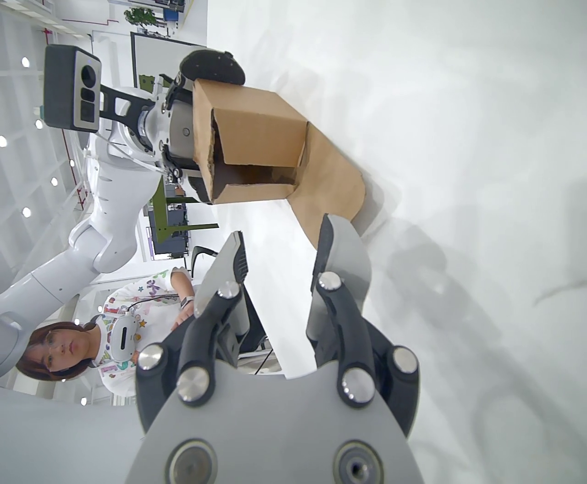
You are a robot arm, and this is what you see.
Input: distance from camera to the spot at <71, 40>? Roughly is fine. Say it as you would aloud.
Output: Three hundred forty centimetres.
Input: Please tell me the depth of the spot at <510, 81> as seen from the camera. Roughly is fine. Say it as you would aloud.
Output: Seven centimetres.
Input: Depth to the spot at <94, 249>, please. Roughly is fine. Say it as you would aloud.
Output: Forty-three centimetres.
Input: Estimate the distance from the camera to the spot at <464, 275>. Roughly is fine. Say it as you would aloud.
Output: Nine centimetres.
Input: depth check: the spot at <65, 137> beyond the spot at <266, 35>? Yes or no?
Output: Yes.
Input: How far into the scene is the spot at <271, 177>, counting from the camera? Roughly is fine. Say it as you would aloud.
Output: Twenty-two centimetres.
